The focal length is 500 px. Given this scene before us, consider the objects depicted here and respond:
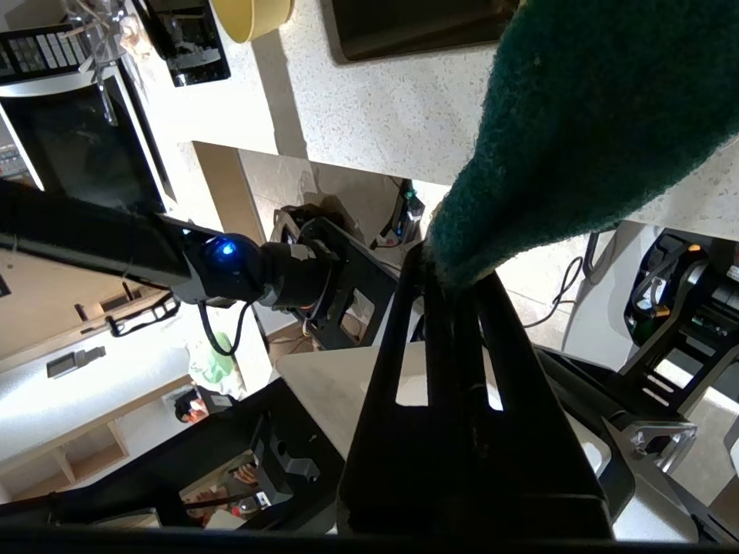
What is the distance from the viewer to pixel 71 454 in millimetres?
4701

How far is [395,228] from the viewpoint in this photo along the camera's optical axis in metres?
2.07

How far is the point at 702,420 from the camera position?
1.00m

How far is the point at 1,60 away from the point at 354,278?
1012 millimetres

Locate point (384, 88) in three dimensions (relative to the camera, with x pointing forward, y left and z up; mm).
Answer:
(422, -13, 160)

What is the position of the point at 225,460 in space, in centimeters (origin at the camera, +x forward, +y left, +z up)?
(33.0, 9.4, -12.0)

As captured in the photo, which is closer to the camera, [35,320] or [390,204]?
[390,204]

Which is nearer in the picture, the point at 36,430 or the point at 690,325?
the point at 690,325

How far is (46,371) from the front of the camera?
3141mm

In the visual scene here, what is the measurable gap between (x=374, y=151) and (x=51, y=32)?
1.05 m

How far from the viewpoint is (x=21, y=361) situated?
3.18 metres

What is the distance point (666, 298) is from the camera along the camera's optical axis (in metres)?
0.97

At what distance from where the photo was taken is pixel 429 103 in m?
0.38

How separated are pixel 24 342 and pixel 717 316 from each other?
360.7 centimetres

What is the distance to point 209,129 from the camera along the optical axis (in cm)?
90.4

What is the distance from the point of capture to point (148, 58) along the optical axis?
104.0cm

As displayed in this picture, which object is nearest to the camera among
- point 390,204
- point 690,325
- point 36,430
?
point 690,325

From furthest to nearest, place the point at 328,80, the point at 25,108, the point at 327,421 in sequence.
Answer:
1. the point at 25,108
2. the point at 328,80
3. the point at 327,421

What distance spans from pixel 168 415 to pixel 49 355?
2.11 metres

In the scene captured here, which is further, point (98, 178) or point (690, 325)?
point (98, 178)

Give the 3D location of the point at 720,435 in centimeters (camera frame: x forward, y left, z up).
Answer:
(97.0, -72.0, -32.5)

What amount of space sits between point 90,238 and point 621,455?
0.50 metres

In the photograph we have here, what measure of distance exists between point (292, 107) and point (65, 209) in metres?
0.27
